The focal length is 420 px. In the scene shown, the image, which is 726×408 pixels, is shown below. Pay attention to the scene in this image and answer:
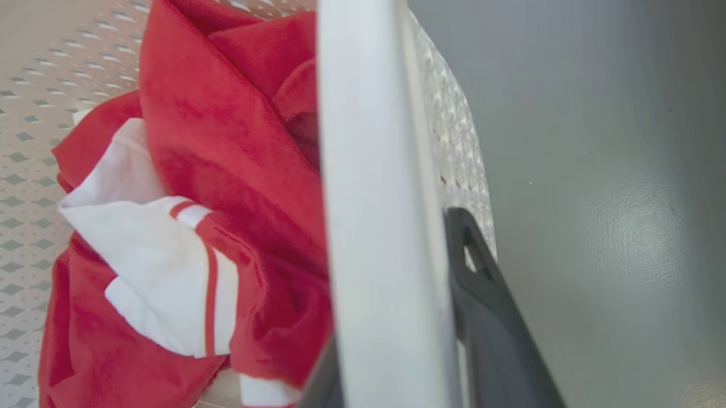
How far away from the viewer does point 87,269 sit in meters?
0.23

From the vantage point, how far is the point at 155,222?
0.17 meters

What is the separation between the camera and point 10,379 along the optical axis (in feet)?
0.75

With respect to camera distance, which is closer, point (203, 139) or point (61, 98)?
point (203, 139)

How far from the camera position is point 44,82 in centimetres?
19.4

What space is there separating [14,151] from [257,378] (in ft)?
0.60

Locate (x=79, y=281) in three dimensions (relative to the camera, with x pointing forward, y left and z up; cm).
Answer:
(22.7, 14.4, -3.9)

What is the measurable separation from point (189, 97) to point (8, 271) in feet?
0.54

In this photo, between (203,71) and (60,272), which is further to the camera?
(60,272)

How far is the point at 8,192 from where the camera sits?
230mm

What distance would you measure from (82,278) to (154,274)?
3.39 inches

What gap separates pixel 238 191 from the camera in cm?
15.6

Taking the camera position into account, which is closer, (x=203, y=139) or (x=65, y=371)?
(x=203, y=139)

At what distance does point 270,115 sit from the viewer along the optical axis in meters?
0.15

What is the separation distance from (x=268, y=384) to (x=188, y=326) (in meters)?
0.05

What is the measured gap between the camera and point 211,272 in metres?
0.16

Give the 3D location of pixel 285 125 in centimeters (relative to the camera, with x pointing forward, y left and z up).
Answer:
(15.4, 2.8, 2.9)

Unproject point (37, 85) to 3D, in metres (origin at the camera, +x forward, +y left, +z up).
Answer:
(0.195, 0.145, 0.053)

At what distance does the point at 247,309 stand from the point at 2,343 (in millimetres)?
173

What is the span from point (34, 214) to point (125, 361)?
9.7 centimetres

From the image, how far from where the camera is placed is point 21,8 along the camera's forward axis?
0.14 metres
